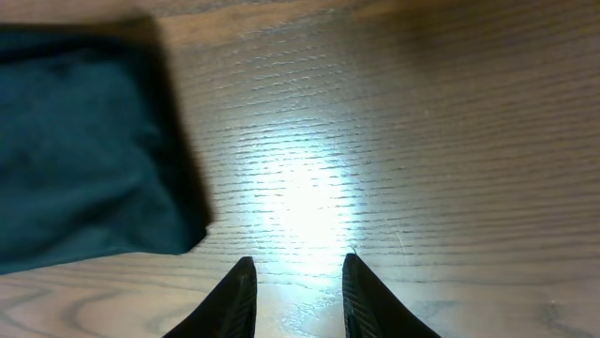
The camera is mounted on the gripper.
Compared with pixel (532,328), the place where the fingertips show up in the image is higher.
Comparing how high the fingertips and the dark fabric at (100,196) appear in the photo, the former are lower.
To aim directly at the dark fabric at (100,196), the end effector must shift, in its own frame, down.
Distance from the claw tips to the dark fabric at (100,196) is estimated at 19 cm.
